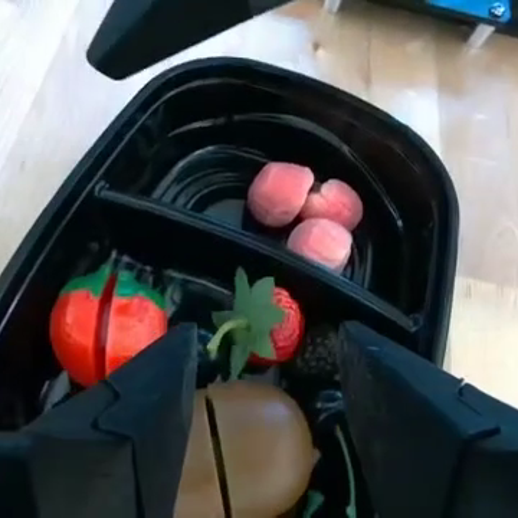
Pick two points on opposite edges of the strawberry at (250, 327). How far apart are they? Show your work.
Actual span ≈ 3.3 cm
Edge pixels: (222, 312), (294, 352)
Apparent span = √((294 - 222)² + (352 - 312)²) = 82 px
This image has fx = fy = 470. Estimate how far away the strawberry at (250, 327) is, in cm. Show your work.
Depth = focal length · actual span / apparent span = 470 · 3.3 / 82 = 18.9 cm
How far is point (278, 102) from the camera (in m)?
0.22
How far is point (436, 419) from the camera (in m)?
0.06
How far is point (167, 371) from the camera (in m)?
0.08
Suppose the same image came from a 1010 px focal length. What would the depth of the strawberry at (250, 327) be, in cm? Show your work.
Depth = focal length · actual span / apparent span = 1010 · 3.3 / 82 = 40.6 cm
